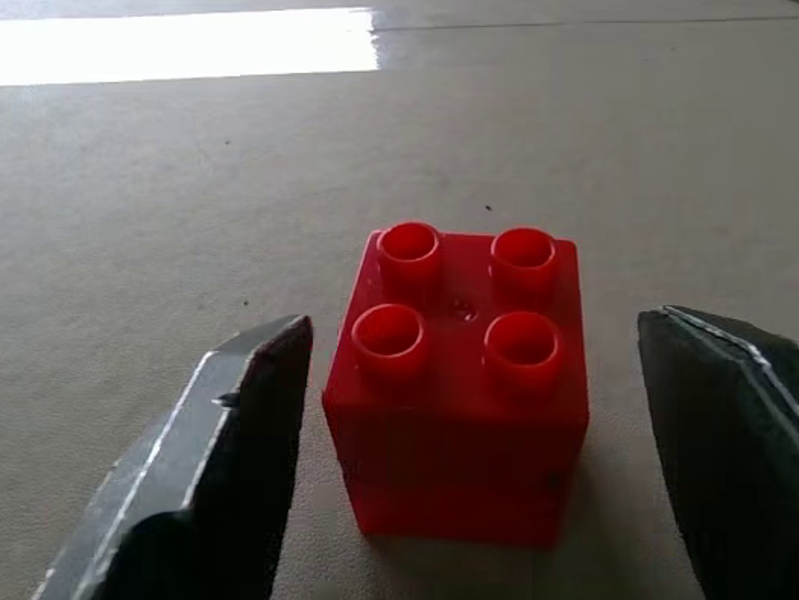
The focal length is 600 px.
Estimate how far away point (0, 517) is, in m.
0.099
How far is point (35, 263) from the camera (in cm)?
14.5
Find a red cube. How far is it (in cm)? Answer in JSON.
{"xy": [461, 380], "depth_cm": 7.9}
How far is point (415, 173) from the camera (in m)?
0.165
